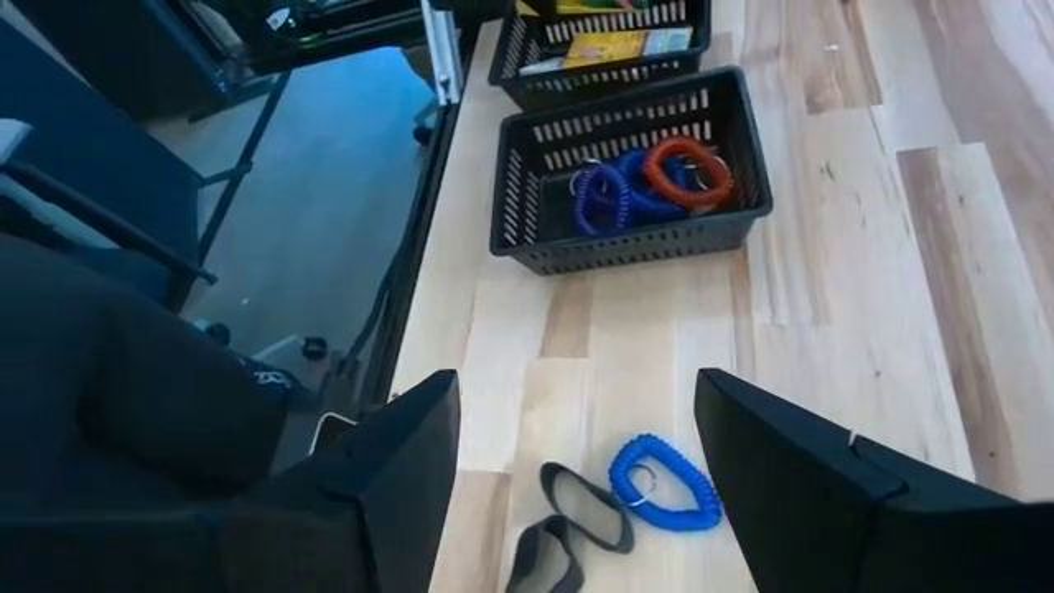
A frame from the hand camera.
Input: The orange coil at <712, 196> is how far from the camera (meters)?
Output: 0.331
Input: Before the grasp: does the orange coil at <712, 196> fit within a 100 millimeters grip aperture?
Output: yes
